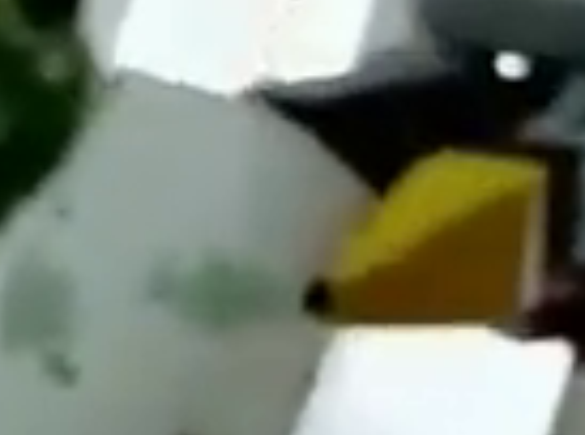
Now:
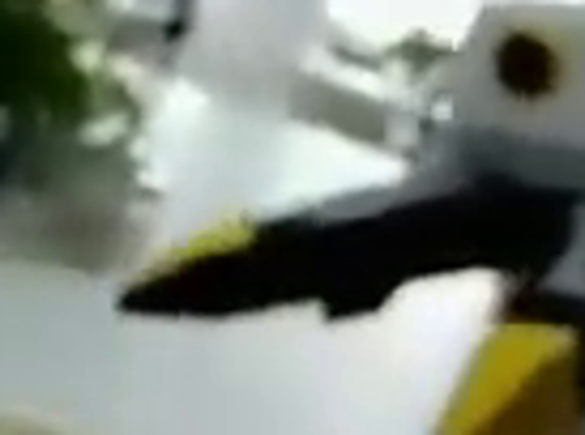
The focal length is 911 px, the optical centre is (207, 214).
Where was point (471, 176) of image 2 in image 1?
moved
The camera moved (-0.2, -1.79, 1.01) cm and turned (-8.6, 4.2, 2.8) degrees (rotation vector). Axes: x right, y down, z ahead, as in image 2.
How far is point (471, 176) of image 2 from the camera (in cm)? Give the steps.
In image 1: it moved, so can't triangulate
Estimated depth ≈ 30.8 cm
